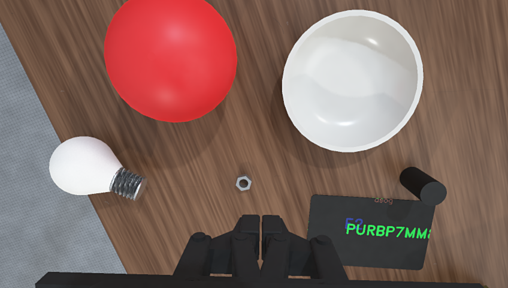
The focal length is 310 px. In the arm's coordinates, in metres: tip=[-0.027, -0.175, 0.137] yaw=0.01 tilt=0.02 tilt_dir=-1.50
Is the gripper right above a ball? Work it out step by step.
Ball: at (170, 57)
Going straight down, the gripper lands at: (261, 168)
Offset right in the image ≈ -0.039 m
Offset up in the image ≈ 0.070 m
Image right, in the arm's axes = (cos(yaw), sin(yaw)) = (cos(0.01), sin(0.01)) = (1.000, 0.010)
Image up, in the arm's axes = (-sin(yaw), cos(yaw)) = (-0.010, 1.000)
Move = offset right * image right + offset up * image up = -0.039 * (1.000, 0.010) + 0.070 * (-0.010, 1.000) = (-0.040, 0.070) m
Goal = tip + move = (-0.027, -0.175) + (-0.040, 0.070) = (-0.067, -0.105) m
Distance to move = sqrt((-0.040)^2 + 0.070^2) = 0.081 m
Lined up (within 0.02 m)? 0.081 >= 0.02, so no
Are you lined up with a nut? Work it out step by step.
Nut: at (241, 186)
Going straight down, the gripper lands at: (261, 168)
Offset right in the image ≈ -0.013 m
Offset up in the image ≈ -0.012 m
Image right, in the arm's axes = (cos(yaw), sin(yaw)) = (cos(0.01), sin(0.01)) = (1.000, 0.010)
Image up, in the arm's axes = (-sin(yaw), cos(yaw)) = (-0.010, 1.000)
Move = offset right * image right + offset up * image up = -0.013 * (1.000, 0.010) + (-0.012) * (-0.010, 1.000) = (-0.013, -0.012) m
Goal = tip + move = (-0.027, -0.175) + (-0.013, -0.012) = (-0.040, -0.187) m
Distance to move = sqrt((-0.013)^2 + (-0.012)^2) = 0.018 m
Lined up (within 0.02 m)? 0.018 < 0.02, so yes
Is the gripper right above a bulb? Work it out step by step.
Bulb: at (93, 170)
Going straight down, the gripper lands at: (261, 168)
Offset right in the image ≈ -0.099 m
Offset up in the image ≈ 0.008 m
Image right, in the arm's axes = (cos(yaw), sin(yaw)) = (cos(0.01), sin(0.01)) = (1.000, 0.010)
Image up, in the arm's axes = (-sin(yaw), cos(yaw)) = (-0.010, 1.000)
Move = offset right * image right + offset up * image up = -0.099 * (1.000, 0.010) + 0.008 * (-0.010, 1.000) = (-0.099, 0.007) m
Goal = tip + move = (-0.027, -0.175) + (-0.099, 0.007) = (-0.126, -0.168) m
Distance to move = sqrt((-0.099)^2 + 0.007^2) = 0.099 m
Lined up (within 0.02 m)? 0.099 >= 0.02, so no
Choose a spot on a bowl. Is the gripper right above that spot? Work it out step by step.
Bowl: at (352, 80)
Going straight down, the gripper lands at: (261, 168)
Offset right in the image ≈ 0.056 m
Offset up in the image ≈ 0.059 m
Image right, in the arm's axes = (cos(yaw), sin(yaw)) = (cos(0.01), sin(0.01)) = (1.000, 0.010)
Image up, in the arm's axes = (-sin(yaw), cos(yaw)) = (-0.010, 1.000)
Move = offset right * image right + offset up * image up = 0.056 * (1.000, 0.010) + 0.059 * (-0.010, 1.000) = (0.055, 0.060) m
Goal = tip + move = (-0.027, -0.175) + (0.055, 0.060) = (0.028, -0.115) m
Distance to move = sqrt(0.055^2 + 0.060^2) = 0.081 m
Lined up (within 0.02 m)? 0.081 >= 0.02, so no
